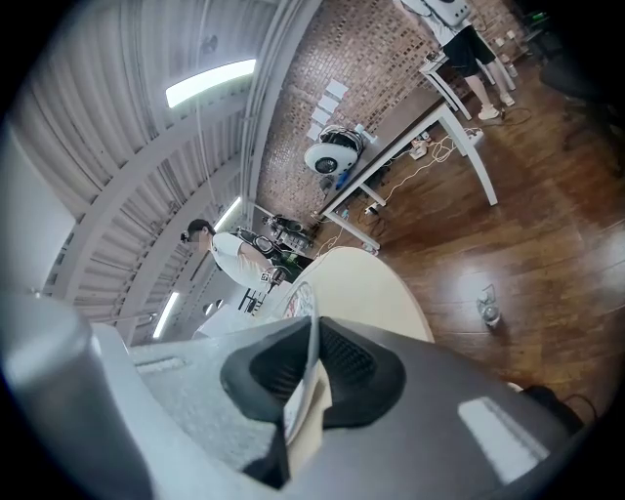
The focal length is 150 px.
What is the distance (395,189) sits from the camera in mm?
1690

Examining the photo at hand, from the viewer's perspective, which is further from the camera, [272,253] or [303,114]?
[303,114]

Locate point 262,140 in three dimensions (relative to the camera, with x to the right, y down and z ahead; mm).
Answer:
(-1175, -2320, 2722)

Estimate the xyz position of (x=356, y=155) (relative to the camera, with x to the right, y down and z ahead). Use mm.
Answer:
(323, -718, 1045)

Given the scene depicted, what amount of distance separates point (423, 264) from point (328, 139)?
4.071ft

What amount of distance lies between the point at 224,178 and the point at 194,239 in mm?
2451

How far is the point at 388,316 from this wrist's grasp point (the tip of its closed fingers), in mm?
171

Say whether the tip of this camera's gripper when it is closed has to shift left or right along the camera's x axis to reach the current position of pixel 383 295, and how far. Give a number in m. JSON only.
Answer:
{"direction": "right", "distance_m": 0.126}

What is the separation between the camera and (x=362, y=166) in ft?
2.734

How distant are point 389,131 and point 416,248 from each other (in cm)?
85.3

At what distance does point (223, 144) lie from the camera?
2320 millimetres

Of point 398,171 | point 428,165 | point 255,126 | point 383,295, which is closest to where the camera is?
point 383,295

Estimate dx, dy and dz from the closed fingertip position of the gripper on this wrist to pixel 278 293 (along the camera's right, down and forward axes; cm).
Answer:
(-16.4, 16.3, 54.4)

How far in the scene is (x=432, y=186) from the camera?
1.132m

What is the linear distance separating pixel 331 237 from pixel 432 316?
7.722 feet

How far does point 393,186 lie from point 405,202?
52.2cm

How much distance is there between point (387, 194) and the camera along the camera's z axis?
5.929 ft

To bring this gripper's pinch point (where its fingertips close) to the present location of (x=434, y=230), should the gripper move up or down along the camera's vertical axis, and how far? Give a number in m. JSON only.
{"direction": "up", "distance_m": 0.169}

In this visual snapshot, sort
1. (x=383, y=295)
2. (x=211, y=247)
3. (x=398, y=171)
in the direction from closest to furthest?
1. (x=383, y=295)
2. (x=211, y=247)
3. (x=398, y=171)

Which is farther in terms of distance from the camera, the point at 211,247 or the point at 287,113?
the point at 287,113

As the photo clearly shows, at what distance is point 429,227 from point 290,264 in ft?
3.770

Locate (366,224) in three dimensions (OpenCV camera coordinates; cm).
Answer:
(68.5, -30.2, 193.6)

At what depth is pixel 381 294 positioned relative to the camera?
0.249 meters

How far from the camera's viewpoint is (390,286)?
240mm

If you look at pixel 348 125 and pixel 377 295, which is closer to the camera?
pixel 377 295

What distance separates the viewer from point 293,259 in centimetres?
120.4

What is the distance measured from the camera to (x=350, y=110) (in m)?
1.818
